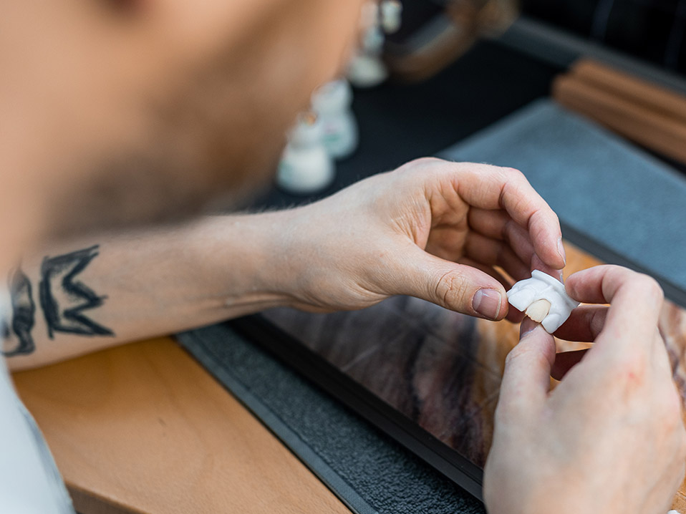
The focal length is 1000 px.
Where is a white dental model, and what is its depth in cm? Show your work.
Location: (543, 300)
Endpoints: (515, 285), (569, 316)
Apparent span = √((569 - 515)² + (316 - 285)²) = 62 px
True span ≈ 2.7 cm
Distance from the camera = focal length · true span / apparent span = 1000 · 2.7 / 62 = 43.5 cm
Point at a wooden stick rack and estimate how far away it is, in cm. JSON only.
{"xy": [669, 123], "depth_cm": 69.8}
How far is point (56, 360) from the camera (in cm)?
49.5
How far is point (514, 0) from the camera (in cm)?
83.3
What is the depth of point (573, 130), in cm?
68.0
